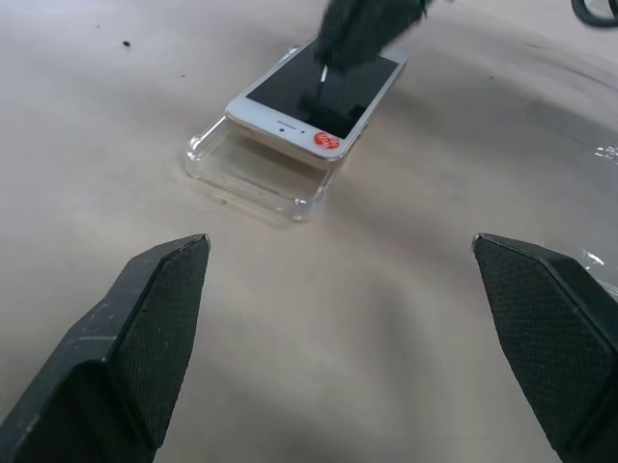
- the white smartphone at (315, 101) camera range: 17 cm
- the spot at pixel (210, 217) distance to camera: 14 cm
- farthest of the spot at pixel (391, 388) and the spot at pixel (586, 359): the spot at pixel (391, 388)
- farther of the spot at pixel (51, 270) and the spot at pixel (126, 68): the spot at pixel (126, 68)
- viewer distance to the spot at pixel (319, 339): 11 cm
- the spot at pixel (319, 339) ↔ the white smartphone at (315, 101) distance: 11 cm
